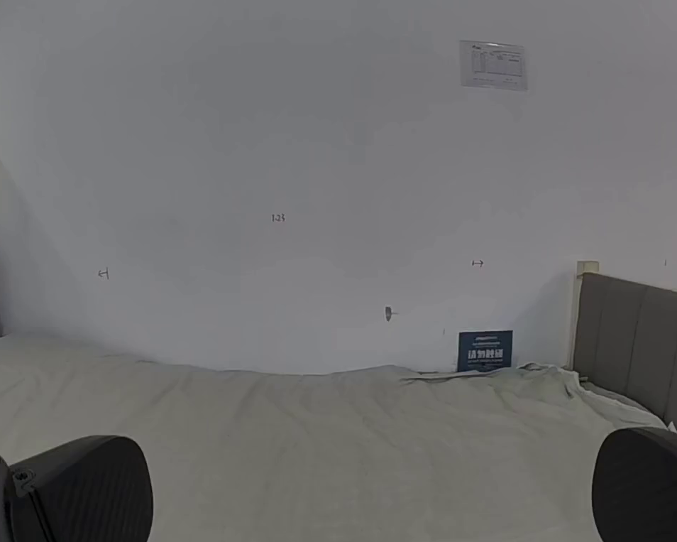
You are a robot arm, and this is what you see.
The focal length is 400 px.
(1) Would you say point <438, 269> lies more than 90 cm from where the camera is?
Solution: Yes
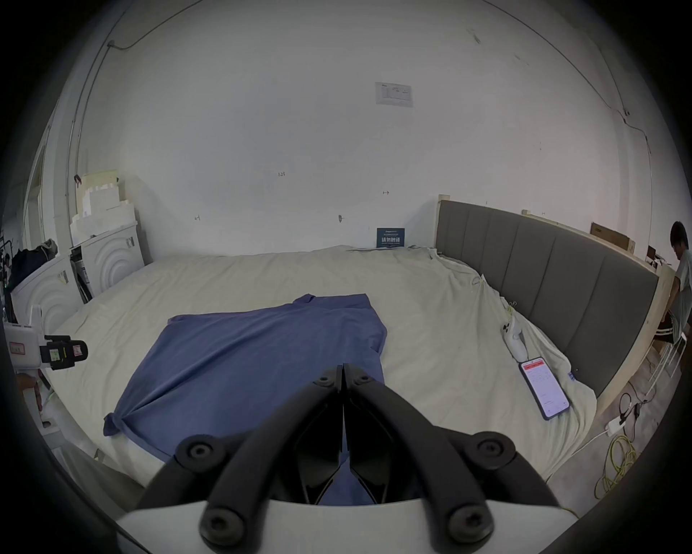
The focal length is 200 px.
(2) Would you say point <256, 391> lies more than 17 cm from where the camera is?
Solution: Yes
